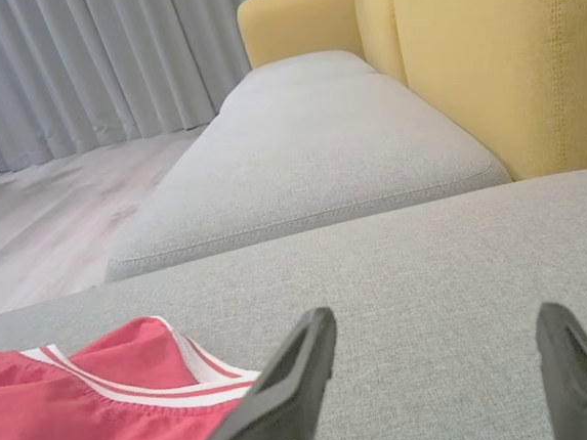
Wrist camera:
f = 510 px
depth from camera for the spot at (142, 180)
Close to 2629 mm.

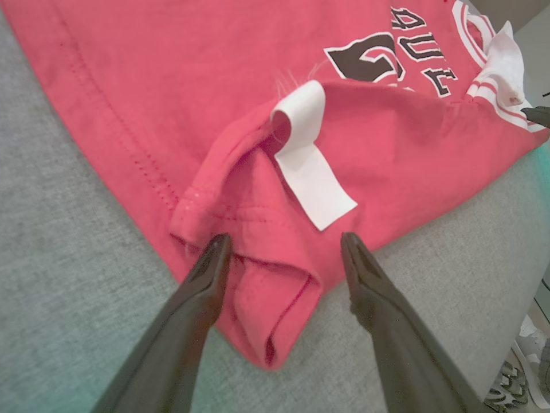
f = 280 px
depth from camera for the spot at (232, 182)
Close to 111 mm.

